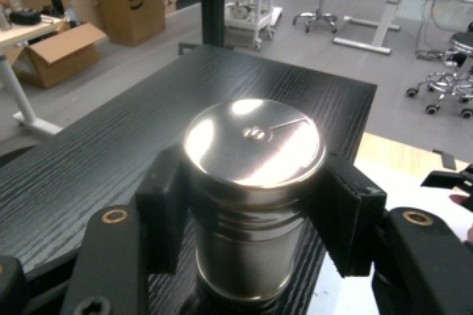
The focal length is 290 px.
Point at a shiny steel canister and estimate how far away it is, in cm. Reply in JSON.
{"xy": [254, 146], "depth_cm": 6.6}
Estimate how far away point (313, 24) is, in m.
2.96
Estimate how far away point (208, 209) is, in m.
0.07
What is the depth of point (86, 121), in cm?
21.9
